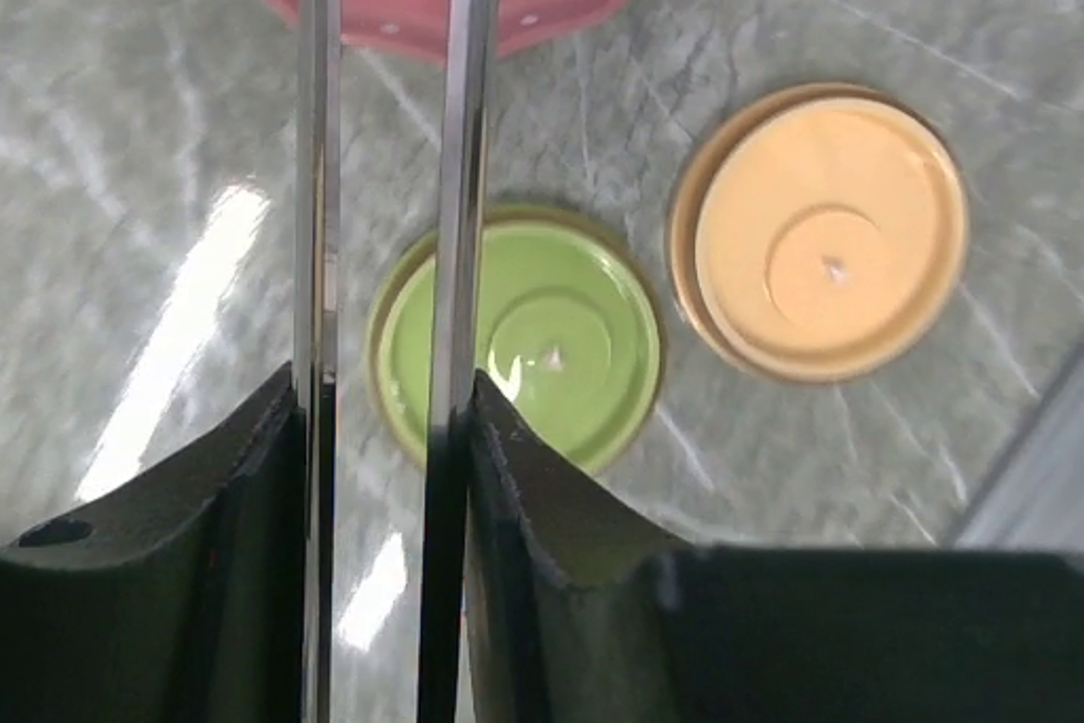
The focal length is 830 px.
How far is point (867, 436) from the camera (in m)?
0.339
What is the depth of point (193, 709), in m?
0.066
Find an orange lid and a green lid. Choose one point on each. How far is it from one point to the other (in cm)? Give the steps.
Orange lid: at (831, 225), depth: about 30.7 cm
Green lid: at (567, 332), depth: about 30.9 cm
Gap across the image: about 10.7 cm
Depth gap = 30.9 - 30.7 = 0.2 cm
Total distance = sqrt(gap across the image^2 + depth gap^2) = sqrt(10.7^2 + 0.2^2) = 10.7 cm
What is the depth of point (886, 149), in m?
0.304
